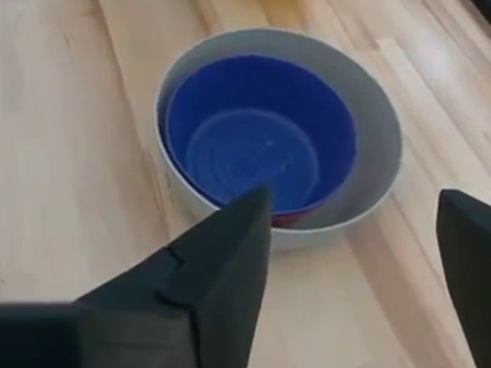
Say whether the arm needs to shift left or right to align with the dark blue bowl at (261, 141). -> Left.
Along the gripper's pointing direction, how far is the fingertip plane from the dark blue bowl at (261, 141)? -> Approx. 23.2 centimeters.
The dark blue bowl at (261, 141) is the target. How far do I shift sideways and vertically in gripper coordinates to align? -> 5.1 centimeters to the left; 8.3 centimeters down.
